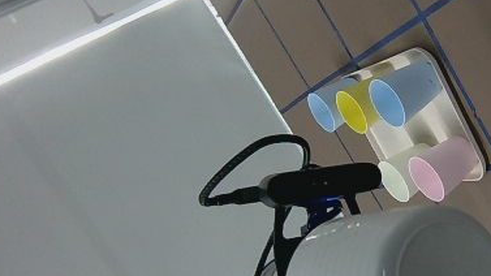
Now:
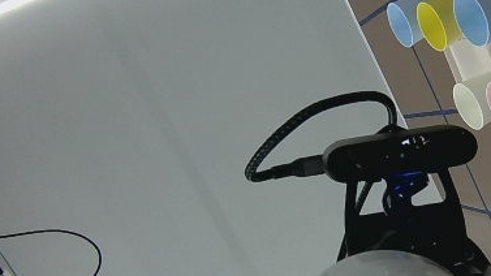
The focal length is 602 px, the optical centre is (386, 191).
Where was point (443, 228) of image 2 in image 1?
moved
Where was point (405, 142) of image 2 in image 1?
moved
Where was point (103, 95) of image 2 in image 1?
[22, 205]
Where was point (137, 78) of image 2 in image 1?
[57, 184]
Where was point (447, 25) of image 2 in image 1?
[365, 109]
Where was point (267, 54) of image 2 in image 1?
[190, 147]
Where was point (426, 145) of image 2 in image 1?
moved
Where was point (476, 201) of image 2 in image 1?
hidden
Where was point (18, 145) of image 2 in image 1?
out of view
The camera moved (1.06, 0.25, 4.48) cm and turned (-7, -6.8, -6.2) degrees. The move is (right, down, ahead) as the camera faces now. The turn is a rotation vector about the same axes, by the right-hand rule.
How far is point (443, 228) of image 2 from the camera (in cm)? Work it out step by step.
In image 1: it moved, so can't triangulate
Estimated depth ≈ 32.5 cm
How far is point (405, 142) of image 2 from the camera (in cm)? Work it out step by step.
In image 1: it moved, so can't triangulate
Estimated depth ≈ 33.1 cm
